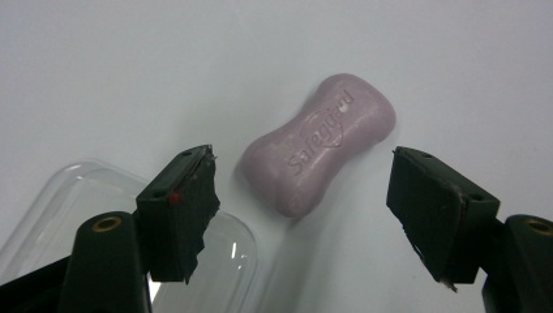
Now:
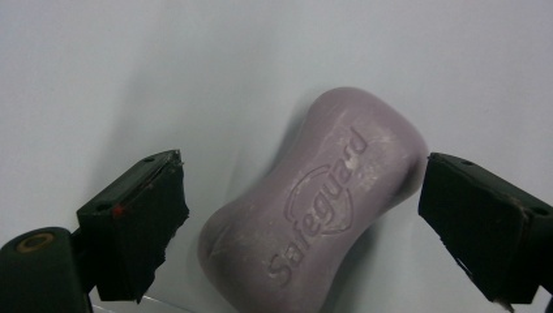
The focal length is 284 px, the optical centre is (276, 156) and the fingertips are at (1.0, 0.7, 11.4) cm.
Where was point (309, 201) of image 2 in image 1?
[316, 127]
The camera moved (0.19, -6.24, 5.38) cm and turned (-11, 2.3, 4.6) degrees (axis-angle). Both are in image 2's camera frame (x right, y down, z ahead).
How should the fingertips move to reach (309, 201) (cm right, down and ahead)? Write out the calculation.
In image 1: (316, 127)
Lens distortion: small
Without the rotation = (316, 127) rotated by (11, -2.3, -4.6) degrees = (301, 68)
Disparity in y = 68 - 201 = -133 px
Pixels from centre = 68 - 156 = -88 px
Depth = (focal length * move down - pixels from centre * move ahead) / disparity = (284 * (-6.24) - (-88) * 5.38) / (-133) = (-1772.16 - (-473.44)) / (-133) = -1298.72 / (-133) = 9.8 cm
Right of the camera = (x - centre x) * depth / focal length = (309 - 276) * 9.8 / 284 = 1.1 cm
Down from the camera = (y - centre y) * depth / focal length = (201 - 156) * 9.8 / 284 = 1.6 cm
Offset = (right, down, depth) - fingertips = (1.1, 1.6, 9.8) - (1.0, 0.7, 11.4) = (0.1, 0.9, -1.6) cm
Would the fingertips close on that exact spot? yes
